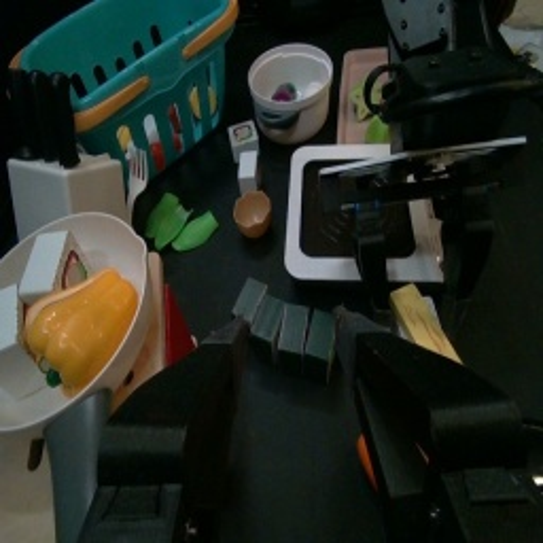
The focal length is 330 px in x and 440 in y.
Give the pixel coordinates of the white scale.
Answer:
[327,232]

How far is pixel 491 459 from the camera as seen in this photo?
0.07 metres

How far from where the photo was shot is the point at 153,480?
2.75 inches

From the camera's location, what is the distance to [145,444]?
0.231ft

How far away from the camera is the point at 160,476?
0.229 ft

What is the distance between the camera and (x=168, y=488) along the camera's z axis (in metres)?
0.07

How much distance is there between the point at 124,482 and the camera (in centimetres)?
7.0

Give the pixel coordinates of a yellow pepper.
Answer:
[85, 319]

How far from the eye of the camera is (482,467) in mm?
70

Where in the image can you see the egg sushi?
[425,323]
